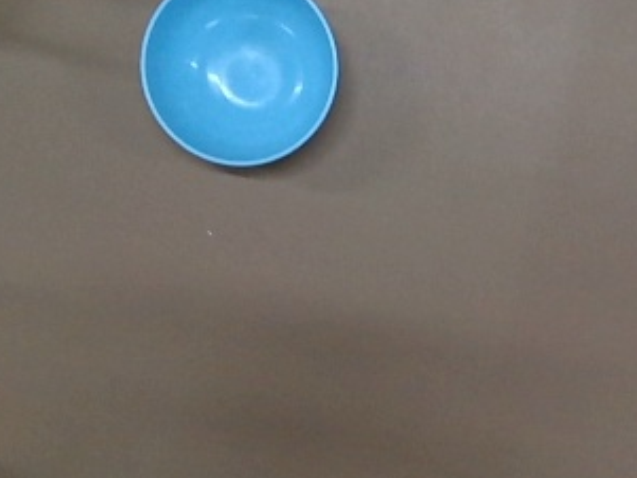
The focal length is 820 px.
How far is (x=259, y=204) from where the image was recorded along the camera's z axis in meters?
0.626

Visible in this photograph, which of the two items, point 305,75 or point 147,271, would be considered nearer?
point 305,75

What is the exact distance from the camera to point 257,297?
2.083 ft

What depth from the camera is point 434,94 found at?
0.603m

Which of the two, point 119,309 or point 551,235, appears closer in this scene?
point 551,235

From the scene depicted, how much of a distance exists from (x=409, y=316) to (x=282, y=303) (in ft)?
0.319

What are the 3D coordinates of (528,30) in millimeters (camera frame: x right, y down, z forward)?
(155, -154, 591)

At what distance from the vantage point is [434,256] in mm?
617

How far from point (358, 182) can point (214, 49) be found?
0.141m

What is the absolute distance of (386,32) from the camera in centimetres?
60.2

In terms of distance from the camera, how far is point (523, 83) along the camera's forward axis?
23.44 inches

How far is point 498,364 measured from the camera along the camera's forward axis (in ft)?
2.039

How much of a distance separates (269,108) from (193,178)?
80 millimetres

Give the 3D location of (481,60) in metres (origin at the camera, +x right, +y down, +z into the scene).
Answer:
(0.121, -0.133, 0.597)

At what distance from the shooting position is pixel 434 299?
62.1 centimetres

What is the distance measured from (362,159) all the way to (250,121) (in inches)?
3.40

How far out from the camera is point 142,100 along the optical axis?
626mm

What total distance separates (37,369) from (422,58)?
0.378m

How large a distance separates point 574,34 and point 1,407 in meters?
0.521

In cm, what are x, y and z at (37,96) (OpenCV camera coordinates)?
(-20.6, -10.6, 63.4)
